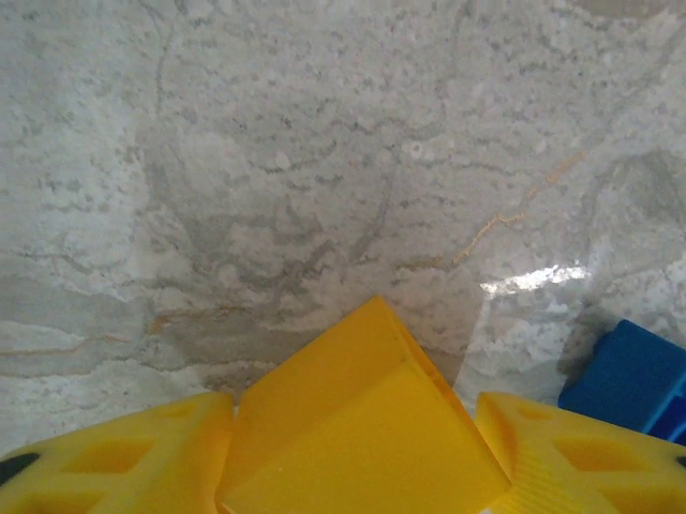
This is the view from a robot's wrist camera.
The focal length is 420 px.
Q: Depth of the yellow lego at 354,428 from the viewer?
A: 7.0 centimetres
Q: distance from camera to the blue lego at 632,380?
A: 8.6 centimetres
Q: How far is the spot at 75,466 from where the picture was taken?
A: 6.3 centimetres
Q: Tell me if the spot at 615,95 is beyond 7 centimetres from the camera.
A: yes
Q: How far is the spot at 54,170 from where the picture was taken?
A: 8.0 centimetres
